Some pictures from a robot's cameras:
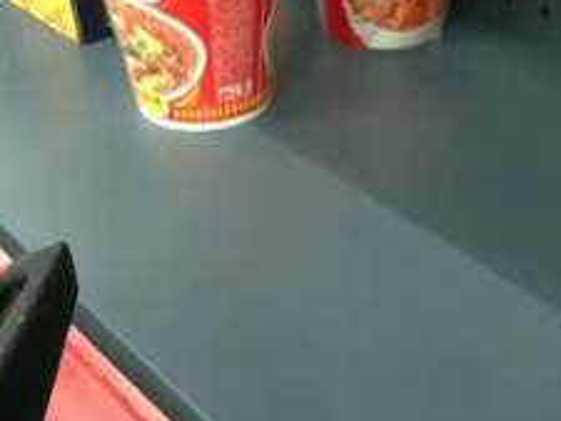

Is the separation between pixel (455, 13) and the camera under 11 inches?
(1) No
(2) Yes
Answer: 1
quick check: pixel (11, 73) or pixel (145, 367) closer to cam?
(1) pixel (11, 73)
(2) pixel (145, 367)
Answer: 2
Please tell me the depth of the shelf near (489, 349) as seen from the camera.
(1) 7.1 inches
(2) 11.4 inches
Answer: 2
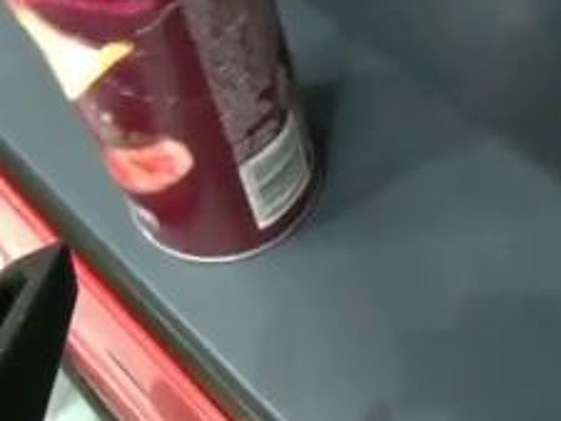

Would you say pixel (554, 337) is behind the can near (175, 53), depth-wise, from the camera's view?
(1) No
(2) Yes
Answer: 2
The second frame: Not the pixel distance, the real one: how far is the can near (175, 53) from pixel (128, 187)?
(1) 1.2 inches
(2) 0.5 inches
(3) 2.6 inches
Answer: 3
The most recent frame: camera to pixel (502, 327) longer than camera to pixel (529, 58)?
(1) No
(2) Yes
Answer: 1
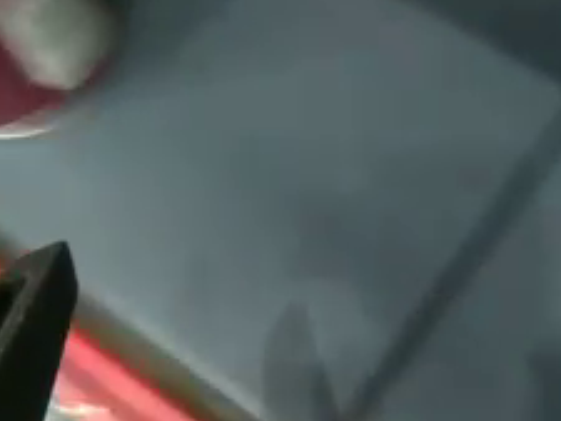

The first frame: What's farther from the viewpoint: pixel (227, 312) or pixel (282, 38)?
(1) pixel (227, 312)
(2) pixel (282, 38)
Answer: 2
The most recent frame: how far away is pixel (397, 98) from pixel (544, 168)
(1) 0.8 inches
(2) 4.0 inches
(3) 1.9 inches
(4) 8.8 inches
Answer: 3
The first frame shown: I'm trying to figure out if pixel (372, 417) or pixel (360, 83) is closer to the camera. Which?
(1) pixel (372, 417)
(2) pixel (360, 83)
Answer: 1
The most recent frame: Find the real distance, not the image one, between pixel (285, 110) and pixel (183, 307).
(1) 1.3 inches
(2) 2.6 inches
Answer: 2
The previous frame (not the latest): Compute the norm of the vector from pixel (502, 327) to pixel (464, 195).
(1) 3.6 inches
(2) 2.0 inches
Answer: 2
